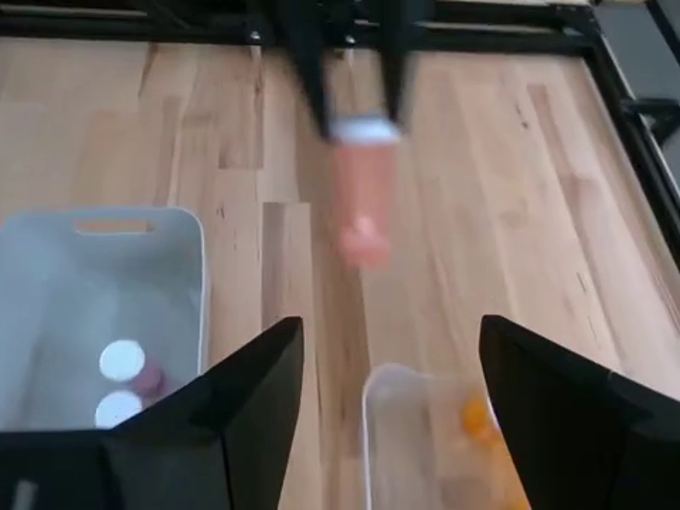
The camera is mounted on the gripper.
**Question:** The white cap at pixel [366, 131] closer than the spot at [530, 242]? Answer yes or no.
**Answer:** Yes

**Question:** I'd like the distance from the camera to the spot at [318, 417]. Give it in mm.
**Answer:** 354 millimetres

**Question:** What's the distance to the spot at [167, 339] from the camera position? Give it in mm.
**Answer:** 371 millimetres

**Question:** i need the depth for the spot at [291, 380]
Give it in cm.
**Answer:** 9.0 centimetres

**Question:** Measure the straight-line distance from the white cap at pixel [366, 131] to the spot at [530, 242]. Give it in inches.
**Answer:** 12.5 inches

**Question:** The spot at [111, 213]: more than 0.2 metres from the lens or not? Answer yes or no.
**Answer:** Yes

